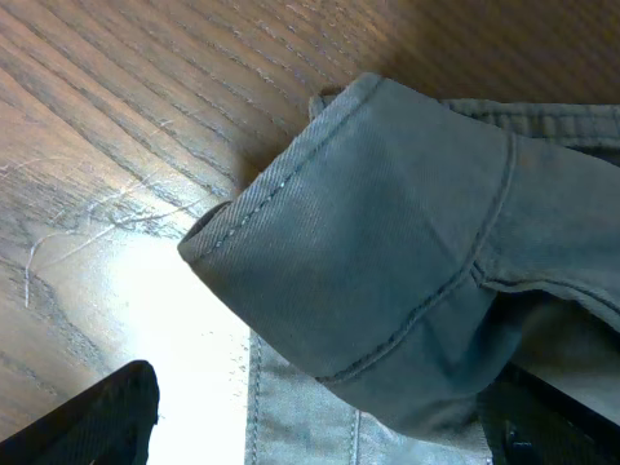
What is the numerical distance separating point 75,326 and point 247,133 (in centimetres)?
8.7

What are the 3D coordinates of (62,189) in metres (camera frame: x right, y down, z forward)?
(-0.077, -0.013, 0.131)

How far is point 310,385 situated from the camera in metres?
0.147

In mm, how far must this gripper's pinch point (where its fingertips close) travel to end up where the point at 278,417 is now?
65

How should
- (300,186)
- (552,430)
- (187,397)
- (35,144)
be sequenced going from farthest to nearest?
(187,397) → (35,144) → (300,186) → (552,430)

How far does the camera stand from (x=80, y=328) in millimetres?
142

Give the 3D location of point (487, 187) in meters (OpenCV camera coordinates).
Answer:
(0.048, -0.012, 0.113)

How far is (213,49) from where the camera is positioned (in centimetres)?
12.2

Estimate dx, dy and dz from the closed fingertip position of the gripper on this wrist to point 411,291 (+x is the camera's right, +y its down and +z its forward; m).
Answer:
(0.025, -0.019, 0.014)

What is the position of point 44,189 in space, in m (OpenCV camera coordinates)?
(-0.082, -0.013, 0.131)

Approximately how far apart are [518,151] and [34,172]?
14.4 cm

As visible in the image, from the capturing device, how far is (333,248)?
106 mm

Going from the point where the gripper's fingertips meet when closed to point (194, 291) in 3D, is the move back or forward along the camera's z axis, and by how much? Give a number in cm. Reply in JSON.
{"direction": "forward", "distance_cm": 4.4}

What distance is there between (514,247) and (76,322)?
13.9 centimetres

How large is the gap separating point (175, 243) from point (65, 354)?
0.056m

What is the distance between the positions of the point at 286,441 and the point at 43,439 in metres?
0.106

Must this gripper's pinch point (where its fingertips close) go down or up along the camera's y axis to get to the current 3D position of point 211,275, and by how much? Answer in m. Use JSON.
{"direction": "up", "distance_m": 0.023}

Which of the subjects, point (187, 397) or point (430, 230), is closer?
point (430, 230)

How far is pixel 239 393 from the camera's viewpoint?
148 mm

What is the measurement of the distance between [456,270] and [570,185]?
0.136 ft

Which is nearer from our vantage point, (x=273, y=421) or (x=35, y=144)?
(x=35, y=144)

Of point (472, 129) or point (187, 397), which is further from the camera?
point (187, 397)

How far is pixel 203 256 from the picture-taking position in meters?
0.105

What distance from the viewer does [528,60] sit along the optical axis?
4.87 inches

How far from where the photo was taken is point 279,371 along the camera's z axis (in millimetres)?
147

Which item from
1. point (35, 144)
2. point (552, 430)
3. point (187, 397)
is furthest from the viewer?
point (187, 397)

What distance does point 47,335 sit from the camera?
14.2 cm
